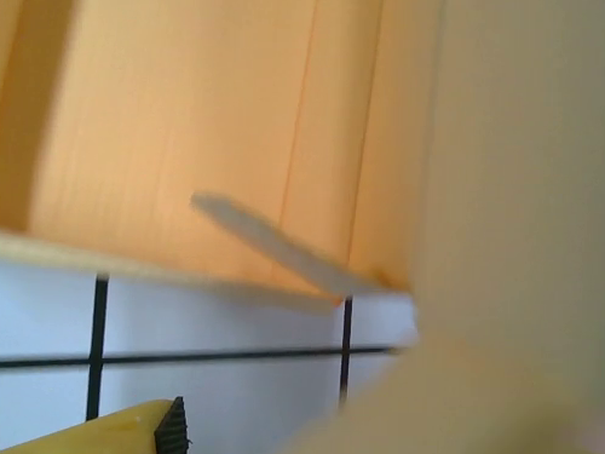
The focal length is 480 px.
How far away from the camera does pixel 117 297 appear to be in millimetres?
151

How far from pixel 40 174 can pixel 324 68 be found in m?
0.12

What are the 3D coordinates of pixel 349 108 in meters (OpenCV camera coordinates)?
(0.019, -0.049, 0.203)

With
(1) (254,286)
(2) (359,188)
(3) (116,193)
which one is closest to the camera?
(3) (116,193)

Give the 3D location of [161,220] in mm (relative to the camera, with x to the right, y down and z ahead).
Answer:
(-48, -2, 160)

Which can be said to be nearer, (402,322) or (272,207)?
(272,207)

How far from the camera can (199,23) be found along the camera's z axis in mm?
170

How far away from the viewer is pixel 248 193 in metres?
0.18

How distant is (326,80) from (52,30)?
102 millimetres

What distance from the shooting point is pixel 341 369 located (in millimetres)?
199

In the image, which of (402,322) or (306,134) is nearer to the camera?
(306,134)

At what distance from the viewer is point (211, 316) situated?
0.551 ft

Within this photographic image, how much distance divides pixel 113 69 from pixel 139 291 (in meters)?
0.07

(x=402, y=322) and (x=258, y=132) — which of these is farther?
(x=402, y=322)

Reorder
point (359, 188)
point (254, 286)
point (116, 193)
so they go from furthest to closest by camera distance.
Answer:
point (359, 188), point (254, 286), point (116, 193)

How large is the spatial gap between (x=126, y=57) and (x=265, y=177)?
0.208ft

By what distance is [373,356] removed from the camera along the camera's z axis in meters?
0.21

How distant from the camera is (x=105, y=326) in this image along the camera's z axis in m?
0.15

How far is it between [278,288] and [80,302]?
0.237 ft

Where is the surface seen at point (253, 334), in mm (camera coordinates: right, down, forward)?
(-18, 40, 177)

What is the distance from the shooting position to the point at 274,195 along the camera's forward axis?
0.607 ft

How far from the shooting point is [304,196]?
7.56 inches
